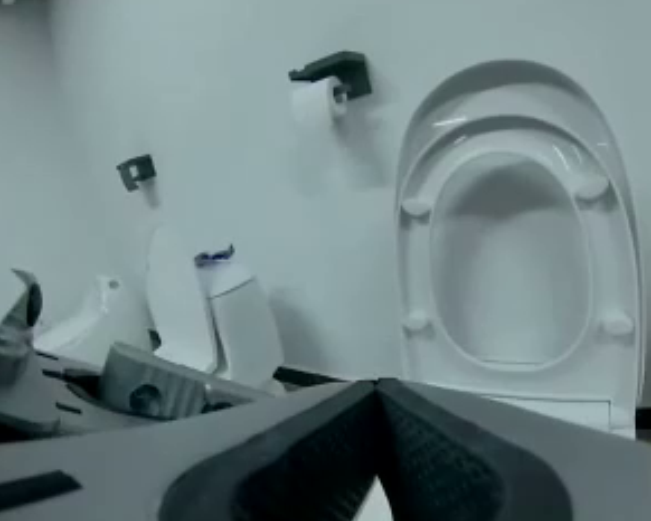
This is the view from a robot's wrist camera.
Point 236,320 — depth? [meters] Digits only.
0.986
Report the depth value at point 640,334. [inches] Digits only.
13.3
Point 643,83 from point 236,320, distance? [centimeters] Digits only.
114.4
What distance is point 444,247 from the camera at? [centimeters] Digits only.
54.2
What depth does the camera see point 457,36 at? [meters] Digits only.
0.591
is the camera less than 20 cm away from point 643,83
no
